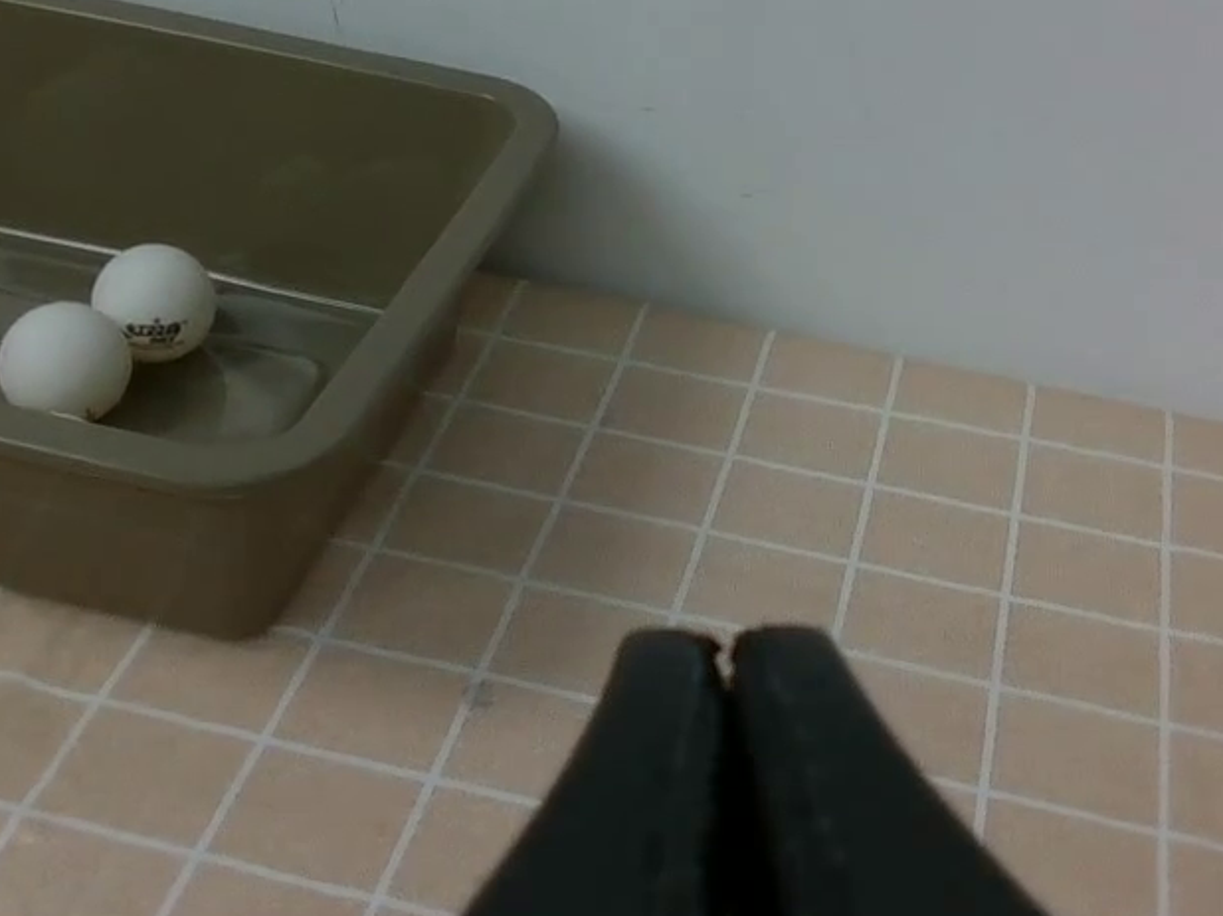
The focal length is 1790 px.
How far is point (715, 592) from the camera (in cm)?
54.4
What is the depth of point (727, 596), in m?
0.545
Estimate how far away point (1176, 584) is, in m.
0.563
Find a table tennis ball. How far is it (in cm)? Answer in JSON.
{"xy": [60, 359], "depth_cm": 56.1}
